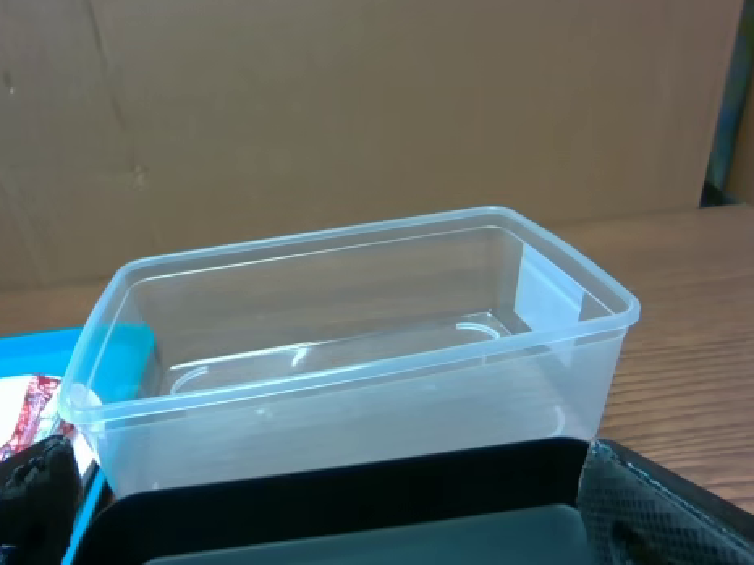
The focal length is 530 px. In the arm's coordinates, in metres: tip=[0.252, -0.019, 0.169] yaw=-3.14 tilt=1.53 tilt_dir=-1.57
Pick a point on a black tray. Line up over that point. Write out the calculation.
Black tray: at (348, 510)
Spot straight below the gripper: below the picture
Error right in the picture ≈ -0.006 m
Error up in the picture ≈ 0.123 m
Picture right, in the arm's axes = (cos(yaw), sin(yaw)) = (cos(-3.14), sin(-3.14)) = (-1.000, -0.002)
Picture up, in the arm's axes = (-sin(yaw), cos(yaw)) = (0.002, -1.000)
Move = error right × picture right + error up × picture up = -0.006 × (-1.000, -0.002) + 0.123 × (0.002, -1.000) = (0.006, -0.123) m
Target = tip + move = (0.252, -0.019) + (0.006, -0.123) = (0.258, -0.142) m
Length of the move = √(0.006² + (-0.123)²) = 0.123 m
Lined up before moving (within 0.02 m)? 0.123 ≥ 0.02, so no
